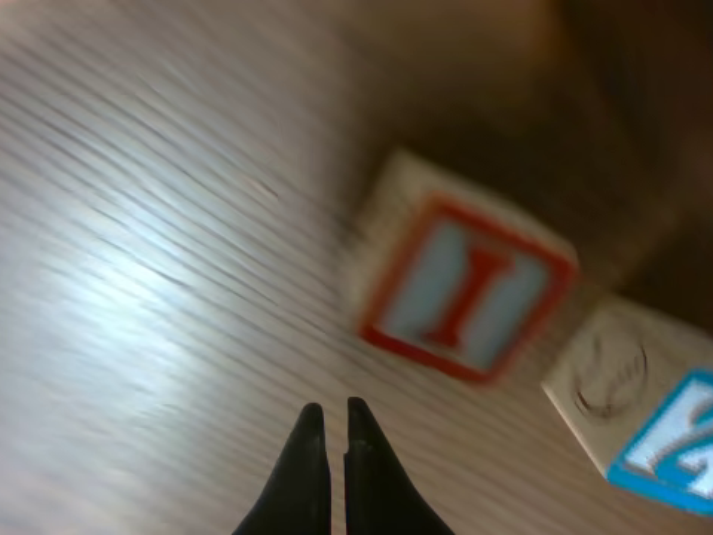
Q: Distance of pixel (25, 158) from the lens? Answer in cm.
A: 9.9cm.
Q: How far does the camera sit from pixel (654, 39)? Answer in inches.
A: 3.9in.
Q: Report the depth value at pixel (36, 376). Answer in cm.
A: 12.0cm.
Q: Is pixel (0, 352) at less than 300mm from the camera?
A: Yes.
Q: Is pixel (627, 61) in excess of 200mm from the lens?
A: No.
